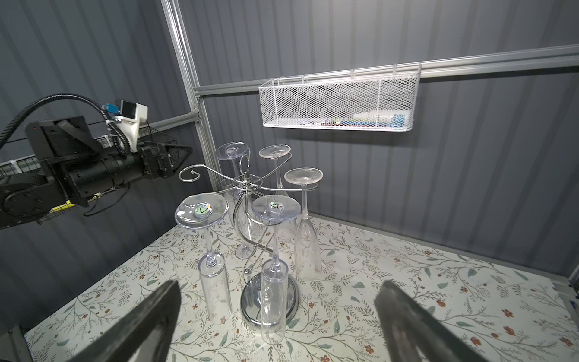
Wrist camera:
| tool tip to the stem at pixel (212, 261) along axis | 7 inches |
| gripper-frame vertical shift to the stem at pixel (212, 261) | Down: 7 inches |
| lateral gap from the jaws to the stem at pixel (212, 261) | Left: 4 inches |
